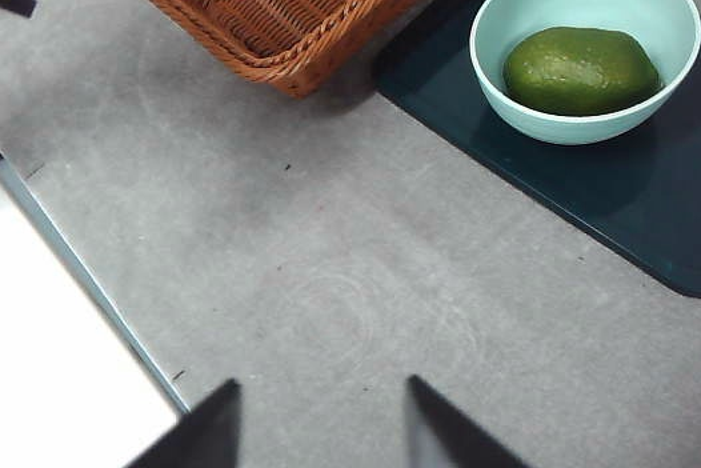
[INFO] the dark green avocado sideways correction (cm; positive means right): 14
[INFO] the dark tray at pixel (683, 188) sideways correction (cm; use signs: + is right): 20
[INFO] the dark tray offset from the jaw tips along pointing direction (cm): 23
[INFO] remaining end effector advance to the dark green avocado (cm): 24
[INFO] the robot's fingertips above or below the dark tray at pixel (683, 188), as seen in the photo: below
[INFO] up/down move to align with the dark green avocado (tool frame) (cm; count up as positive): 5
